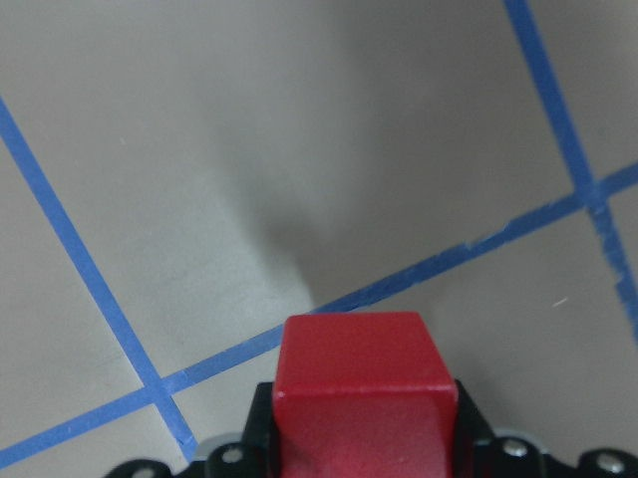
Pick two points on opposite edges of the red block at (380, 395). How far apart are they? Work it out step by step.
Actual span ≈ 5.1 cm
Endpoints: (273, 395), (457, 395)
Span in pixels = 457 − 273 = 184 px
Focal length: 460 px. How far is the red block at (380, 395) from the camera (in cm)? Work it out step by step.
Depth = focal length × actual span / span in pixels = 460 × 5.1 / 184 = 12.8 cm
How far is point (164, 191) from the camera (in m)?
0.227
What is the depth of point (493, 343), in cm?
23.6
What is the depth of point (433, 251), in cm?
22.8
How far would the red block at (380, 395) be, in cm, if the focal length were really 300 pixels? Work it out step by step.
Depth = focal length × actual span / span in pixels = 300 × 5.1 / 184 = 8.3 cm
